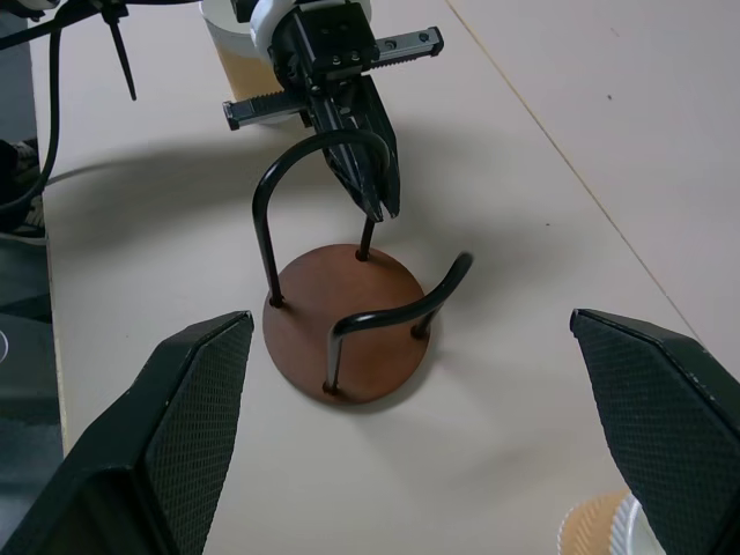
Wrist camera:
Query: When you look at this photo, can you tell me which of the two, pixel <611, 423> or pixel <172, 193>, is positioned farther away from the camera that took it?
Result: Pixel <172, 193>
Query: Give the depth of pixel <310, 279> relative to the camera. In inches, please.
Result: 11.9 inches
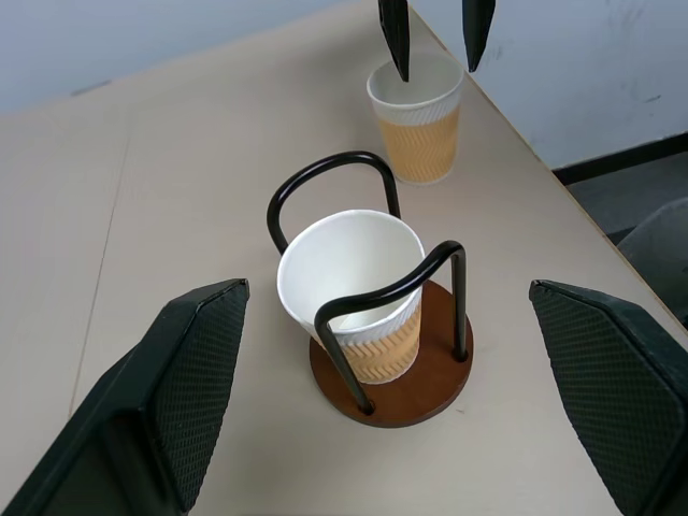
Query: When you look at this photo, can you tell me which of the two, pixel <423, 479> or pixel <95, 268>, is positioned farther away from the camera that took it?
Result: Pixel <95, 268>
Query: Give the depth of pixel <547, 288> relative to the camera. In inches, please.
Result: 3.9 inches
